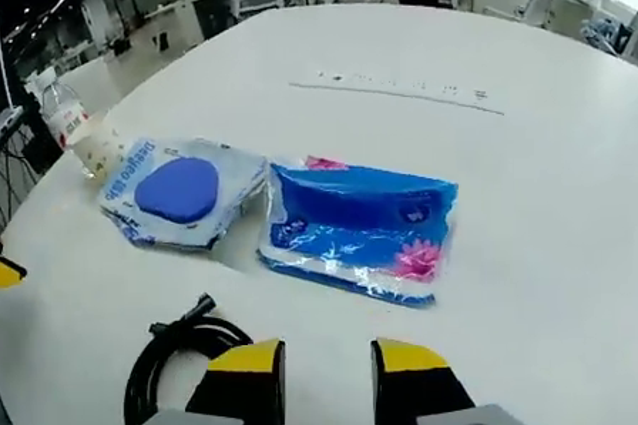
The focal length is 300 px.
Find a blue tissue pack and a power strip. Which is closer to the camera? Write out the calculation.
Blue tissue pack: pixel (365, 230), depth ~ 20.3 cm
Power strip: pixel (474, 99), depth ~ 31.8 cm
Compare the depths: 20.3 < 31.8
Closer: blue tissue pack
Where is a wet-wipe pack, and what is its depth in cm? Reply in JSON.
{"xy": [174, 194], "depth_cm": 25.6}
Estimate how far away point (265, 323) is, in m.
0.179
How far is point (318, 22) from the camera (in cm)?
63.1
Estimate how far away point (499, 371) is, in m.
0.136
